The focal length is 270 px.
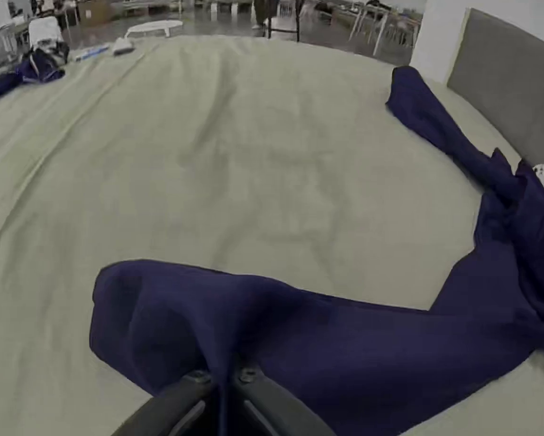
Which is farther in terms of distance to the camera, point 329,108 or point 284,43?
point 284,43

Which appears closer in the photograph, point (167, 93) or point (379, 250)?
point (379, 250)

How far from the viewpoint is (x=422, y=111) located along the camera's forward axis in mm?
434

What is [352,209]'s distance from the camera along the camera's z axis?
0.271 meters

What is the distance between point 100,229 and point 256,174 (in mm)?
165

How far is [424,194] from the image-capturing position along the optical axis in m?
0.319

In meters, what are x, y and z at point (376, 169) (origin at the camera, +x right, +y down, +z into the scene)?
(0.136, -0.064, 0.333)

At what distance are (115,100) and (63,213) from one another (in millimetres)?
265

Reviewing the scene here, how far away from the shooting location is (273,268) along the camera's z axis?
210mm

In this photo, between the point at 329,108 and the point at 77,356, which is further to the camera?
the point at 329,108

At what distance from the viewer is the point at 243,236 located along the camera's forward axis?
0.227 meters

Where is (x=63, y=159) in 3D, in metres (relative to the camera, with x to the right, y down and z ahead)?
(-0.254, -0.081, 0.263)

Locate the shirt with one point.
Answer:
(336,341)

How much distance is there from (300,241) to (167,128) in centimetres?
23.1

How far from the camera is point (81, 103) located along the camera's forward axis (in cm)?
37.0

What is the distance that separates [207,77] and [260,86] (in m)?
0.103

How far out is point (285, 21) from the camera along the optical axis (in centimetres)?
250.5

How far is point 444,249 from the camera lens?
26.1 cm
